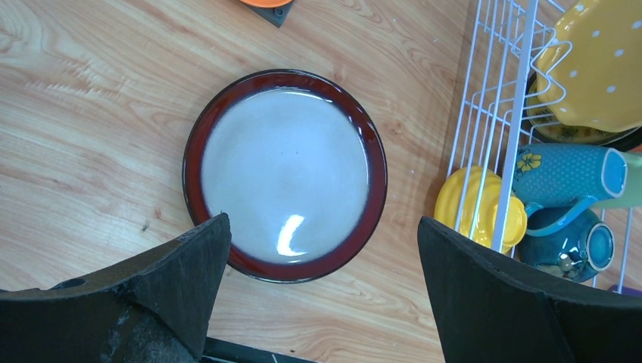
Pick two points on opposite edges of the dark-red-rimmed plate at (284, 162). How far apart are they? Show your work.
Actual span ≈ 20.2 cm
Edge pixels: (218, 94), (354, 255)
Span in pixels = √((354 - 218)² + (255 - 94)²) = 211 px
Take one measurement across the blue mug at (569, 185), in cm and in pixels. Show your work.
Actual span ≈ 8.8 cm
Edge pixels: (569, 144), (569, 221)
Span in pixels = 221 - 144 = 77 px
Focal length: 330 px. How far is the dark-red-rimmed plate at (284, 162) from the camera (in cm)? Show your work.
Distance = focal length × actual span / span in pixels = 330 × 20.2 / 211 = 31.6 cm
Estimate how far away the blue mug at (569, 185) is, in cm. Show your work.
Distance = focal length × actual span / span in pixels = 330 × 8.8 / 77 = 37.7 cm
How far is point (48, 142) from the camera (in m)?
0.251
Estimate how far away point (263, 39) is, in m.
0.325
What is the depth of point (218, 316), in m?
0.300
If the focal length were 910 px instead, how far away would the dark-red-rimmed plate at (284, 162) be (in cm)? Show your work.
Distance = focal length × actual span / span in pixels = 910 × 20.2 / 211 = 87.1 cm
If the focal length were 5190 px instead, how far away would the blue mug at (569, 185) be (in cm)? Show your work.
Distance = focal length × actual span / span in pixels = 5190 × 8.8 / 77 = 593.1 cm
